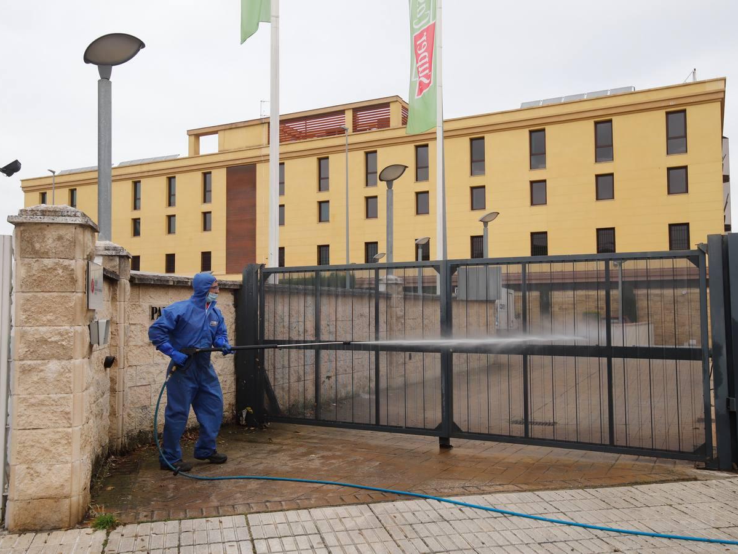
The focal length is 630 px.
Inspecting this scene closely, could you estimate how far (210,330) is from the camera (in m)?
6.30

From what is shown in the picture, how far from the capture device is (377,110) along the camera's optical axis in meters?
40.3

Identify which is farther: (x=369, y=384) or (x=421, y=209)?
(x=421, y=209)

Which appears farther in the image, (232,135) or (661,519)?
(232,135)

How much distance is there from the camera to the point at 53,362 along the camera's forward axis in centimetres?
449

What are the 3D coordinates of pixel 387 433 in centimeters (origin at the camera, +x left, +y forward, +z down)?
(-23, 788, 195)

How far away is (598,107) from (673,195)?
5.88 metres

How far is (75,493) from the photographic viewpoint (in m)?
4.50

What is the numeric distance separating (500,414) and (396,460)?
121 centimetres

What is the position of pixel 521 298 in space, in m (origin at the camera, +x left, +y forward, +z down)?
(-1.61, 6.67, 0.22)

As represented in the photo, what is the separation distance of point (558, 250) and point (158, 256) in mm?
27969

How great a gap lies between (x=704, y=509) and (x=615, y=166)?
102ft

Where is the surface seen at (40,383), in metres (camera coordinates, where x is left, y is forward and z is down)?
(2.35, 4.47, 0.76)

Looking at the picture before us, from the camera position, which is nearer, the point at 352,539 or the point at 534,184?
the point at 352,539

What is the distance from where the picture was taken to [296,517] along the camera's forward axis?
4.67 metres

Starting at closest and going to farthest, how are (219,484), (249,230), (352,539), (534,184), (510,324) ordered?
(352,539)
(219,484)
(510,324)
(534,184)
(249,230)

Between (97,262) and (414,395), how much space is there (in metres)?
3.65

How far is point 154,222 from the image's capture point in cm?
4581

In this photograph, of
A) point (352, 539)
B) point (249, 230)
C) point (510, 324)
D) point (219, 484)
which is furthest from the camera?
point (249, 230)

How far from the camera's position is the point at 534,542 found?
14.0 feet

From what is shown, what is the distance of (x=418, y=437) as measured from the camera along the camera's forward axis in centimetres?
767

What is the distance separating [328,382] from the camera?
25.6ft

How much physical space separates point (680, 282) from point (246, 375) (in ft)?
17.1
